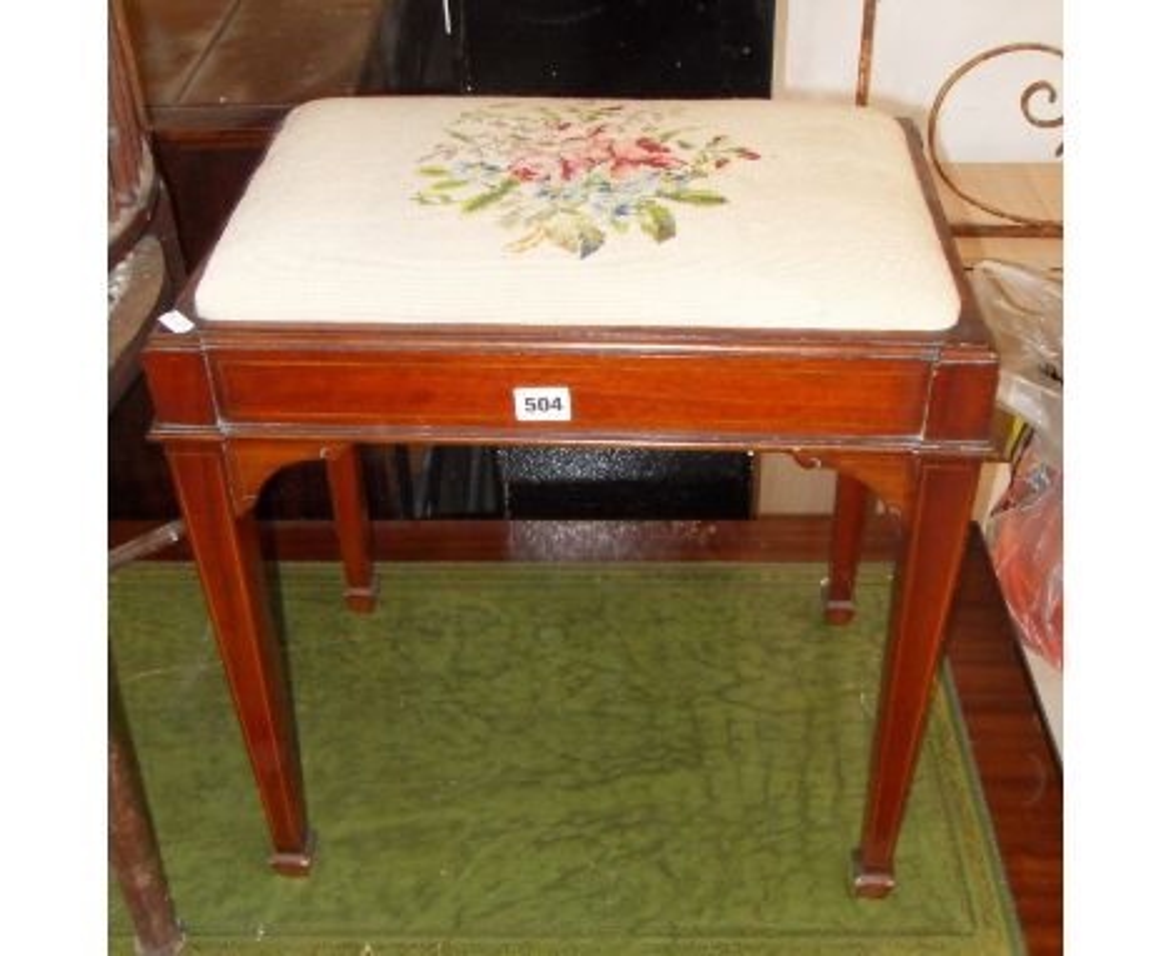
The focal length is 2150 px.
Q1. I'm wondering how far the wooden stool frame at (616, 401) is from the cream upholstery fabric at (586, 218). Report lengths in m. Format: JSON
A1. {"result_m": 0.12}

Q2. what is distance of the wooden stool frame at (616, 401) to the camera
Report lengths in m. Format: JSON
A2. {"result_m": 1.29}

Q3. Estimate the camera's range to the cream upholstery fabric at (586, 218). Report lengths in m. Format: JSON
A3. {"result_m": 1.32}

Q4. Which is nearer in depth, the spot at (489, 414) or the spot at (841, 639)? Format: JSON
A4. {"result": "spot at (489, 414)"}

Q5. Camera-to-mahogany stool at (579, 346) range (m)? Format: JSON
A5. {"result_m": 1.27}

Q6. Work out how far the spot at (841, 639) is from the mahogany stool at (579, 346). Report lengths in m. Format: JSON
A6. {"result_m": 0.59}

